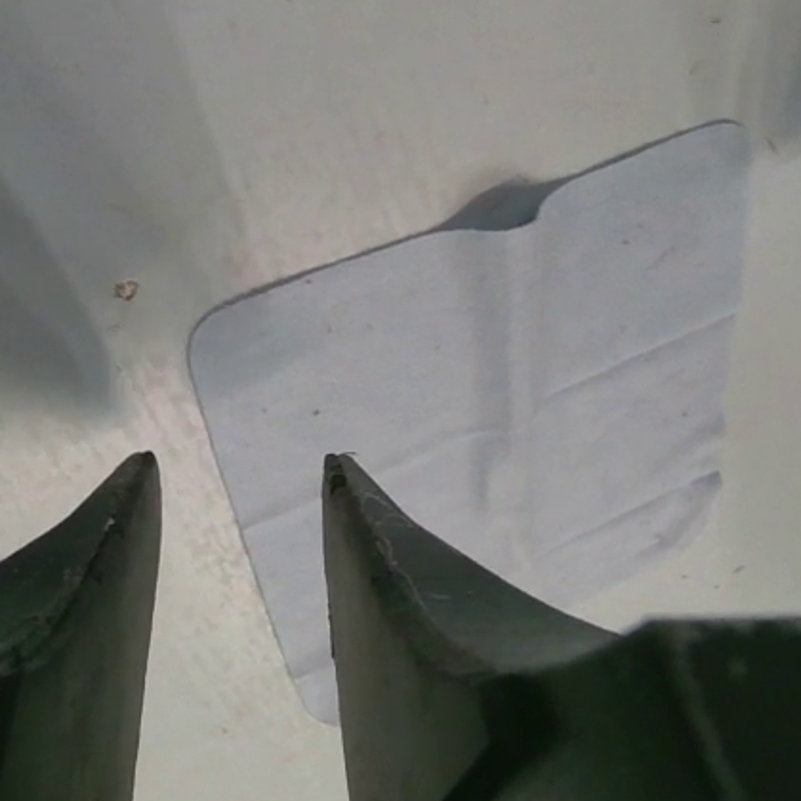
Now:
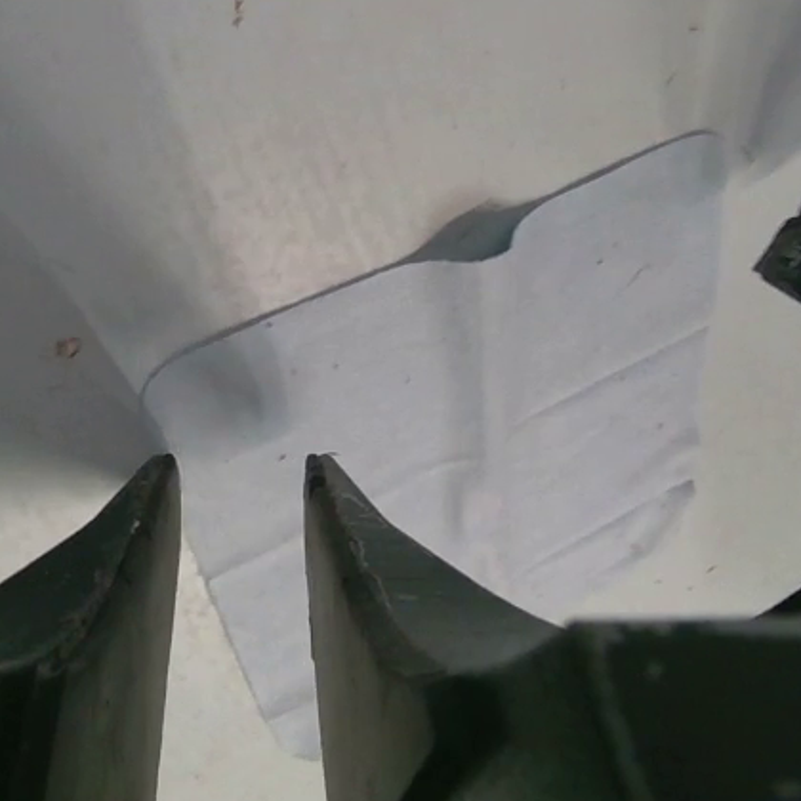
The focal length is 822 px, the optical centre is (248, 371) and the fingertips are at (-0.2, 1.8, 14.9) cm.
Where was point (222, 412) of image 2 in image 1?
[262, 363]
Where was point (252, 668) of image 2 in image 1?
[281, 623]
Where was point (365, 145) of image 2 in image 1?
[402, 117]
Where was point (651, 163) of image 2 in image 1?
[675, 148]
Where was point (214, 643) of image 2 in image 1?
[246, 594]
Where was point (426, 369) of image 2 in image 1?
[454, 335]
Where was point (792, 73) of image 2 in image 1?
out of view
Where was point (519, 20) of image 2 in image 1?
[548, 6]
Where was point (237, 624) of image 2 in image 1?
[268, 576]
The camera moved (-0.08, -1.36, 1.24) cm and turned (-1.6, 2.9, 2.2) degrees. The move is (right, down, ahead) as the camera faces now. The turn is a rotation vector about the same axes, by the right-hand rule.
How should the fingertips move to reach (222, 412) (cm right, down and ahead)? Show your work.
Match in image 1: (262, 363)
Lens distortion: small
Without the rotation = (262, 363) rotated by (1.6, -2.9, -2.2) degrees = (220, 340)
Shift in y = 340 - 412 = -72 px
Pixels from centre = 340 - 371 = -31 px
Depth = (focal length · move down - pixels from centre · move ahead) / shift = (822 · (-1.36) - (-31) · 1.24) / (-72) = (-1117.92 - (-38.44)) / (-72) = -1079.48 / (-72) = 15.0 cm
Right of the camera = (x - centre x) · depth / focal length = (222 - 248) · 15.0 / 822 = -0.5 cm
Down from the camera = (y - centre y) · depth / focal length = (412 - 371) · 15.0 / 822 = 0.7 cm
From the fingertips = (right, down, depth) - fingertips = (-0.5, 0.7, 15.0) - (-0.2, 1.8, 14.9) = (-0.3, -1.1, 0.1) cm
Between the fingers? maybe
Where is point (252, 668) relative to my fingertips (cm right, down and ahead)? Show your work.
Match in image 1: (281, 623)
Lens distortion: small
Without the rotation = (281, 623) rotated by (1.6, -2.9, -2.2) degrees = (248, 597)
Shift in y = 597 - 668 = -71 px
Pixels from centre = 597 - 371 = 226 px
Depth = (focal length · move down - pixels from centre · move ahead) / shift = (822 · (-1.36) - 226 · 1.24) / (-71) = (-1117.92 - 280.24) / (-71) = -1398.16 / (-71) = 19.7 cm
Right of the camera = (x - centre x) · depth / focal length = (252 - 248) · 19.7 / 822 = 0.1 cm
Down from the camera = (y - centre y) · depth / focal length = (668 - 371) · 19.7 / 822 = 7.1 cm
From the fingertips = (right, down, depth) - fingertips = (0.1, 7.1, 19.7) - (-0.2, 1.8, 14.9) = (0.3, 5.3, 4.8) cm
Between the fingers? no
